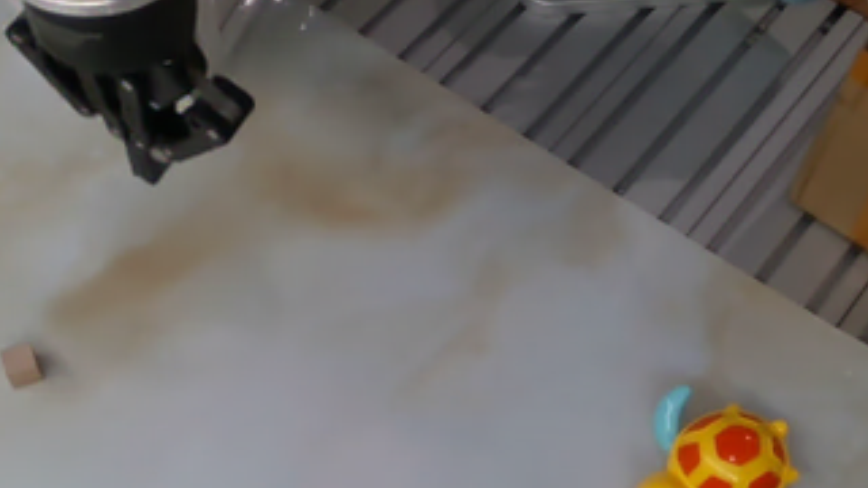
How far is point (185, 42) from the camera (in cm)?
54.7
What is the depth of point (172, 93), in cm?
56.8
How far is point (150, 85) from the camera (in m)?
0.572
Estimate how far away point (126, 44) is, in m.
0.523
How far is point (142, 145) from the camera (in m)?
0.624
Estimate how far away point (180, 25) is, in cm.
53.7
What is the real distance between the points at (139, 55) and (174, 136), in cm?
7.2
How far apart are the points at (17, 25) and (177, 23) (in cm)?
10.6
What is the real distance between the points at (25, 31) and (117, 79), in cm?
6.3
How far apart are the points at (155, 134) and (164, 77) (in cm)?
6.0
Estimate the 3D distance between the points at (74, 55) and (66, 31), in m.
0.015
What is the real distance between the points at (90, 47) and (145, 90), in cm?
5.5
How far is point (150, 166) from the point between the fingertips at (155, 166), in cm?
2.2
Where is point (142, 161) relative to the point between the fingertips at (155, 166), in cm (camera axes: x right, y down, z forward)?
-0.3, -0.1, -2.4
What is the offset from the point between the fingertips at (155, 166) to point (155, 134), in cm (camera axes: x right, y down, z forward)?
0.9, -1.1, -5.2
